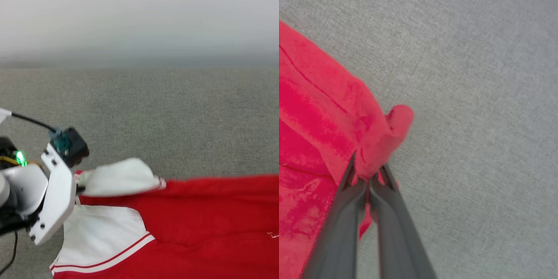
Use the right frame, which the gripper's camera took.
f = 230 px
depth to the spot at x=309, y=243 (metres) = 0.160
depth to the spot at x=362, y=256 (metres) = 0.176
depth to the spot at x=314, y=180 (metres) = 0.162
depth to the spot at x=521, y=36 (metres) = 0.225
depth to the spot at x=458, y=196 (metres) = 0.198
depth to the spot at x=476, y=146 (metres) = 0.204
